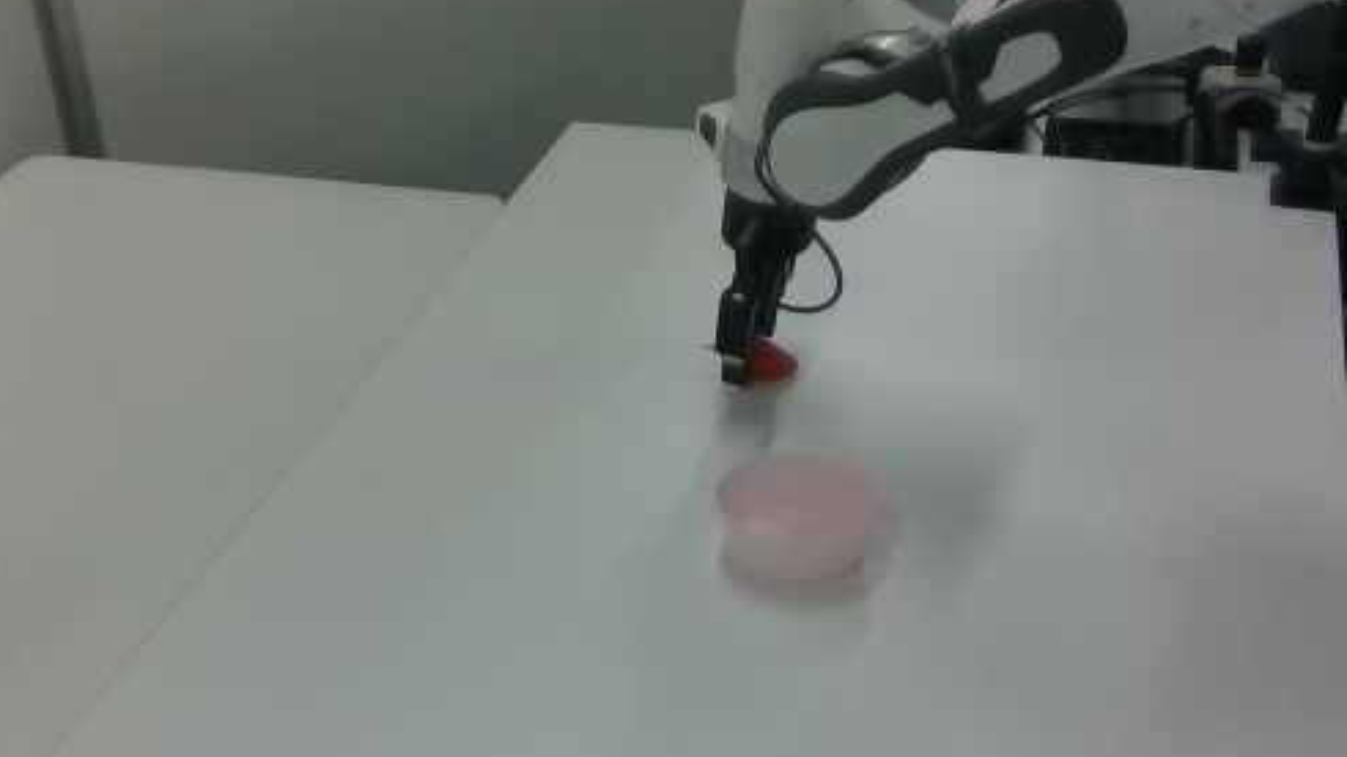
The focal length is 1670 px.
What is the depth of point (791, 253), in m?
1.32
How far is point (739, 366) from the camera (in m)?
1.39
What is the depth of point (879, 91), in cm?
108.7
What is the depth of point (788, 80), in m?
1.21
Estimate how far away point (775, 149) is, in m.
1.15
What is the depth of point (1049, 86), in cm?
102.9
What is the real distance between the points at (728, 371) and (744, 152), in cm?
19.9
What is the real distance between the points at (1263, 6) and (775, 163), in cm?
31.3
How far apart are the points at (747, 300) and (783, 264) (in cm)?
7.4
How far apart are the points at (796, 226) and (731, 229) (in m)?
0.05
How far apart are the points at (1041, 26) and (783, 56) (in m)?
0.23
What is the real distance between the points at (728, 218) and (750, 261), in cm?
3.9
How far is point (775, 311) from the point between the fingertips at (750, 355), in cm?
4.4
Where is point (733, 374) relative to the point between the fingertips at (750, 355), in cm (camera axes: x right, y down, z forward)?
-2.0, 2.1, -3.8
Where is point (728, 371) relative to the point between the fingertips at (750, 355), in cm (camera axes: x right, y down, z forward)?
-2.5, 1.9, -4.0
